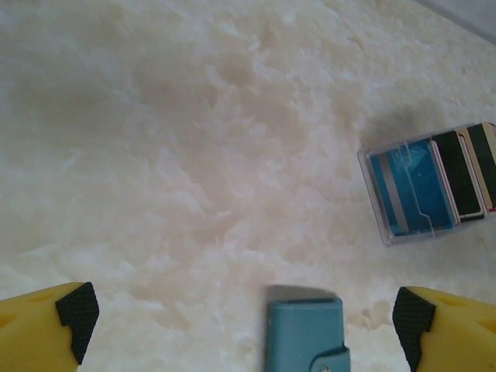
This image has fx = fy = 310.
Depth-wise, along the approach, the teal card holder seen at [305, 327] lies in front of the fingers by 102 mm.
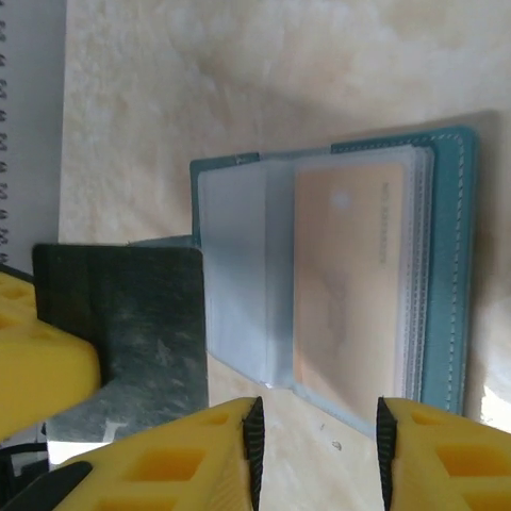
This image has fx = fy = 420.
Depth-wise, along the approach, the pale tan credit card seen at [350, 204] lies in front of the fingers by 67 mm.
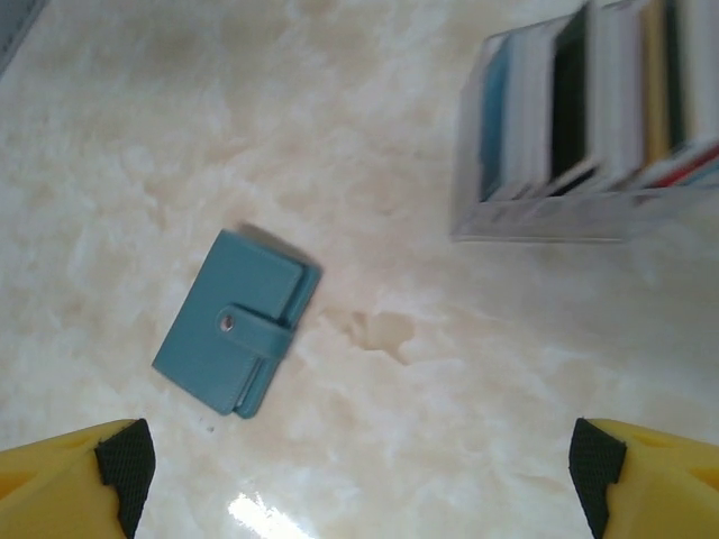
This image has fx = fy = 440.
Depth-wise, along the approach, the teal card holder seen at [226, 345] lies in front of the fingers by 163 mm.
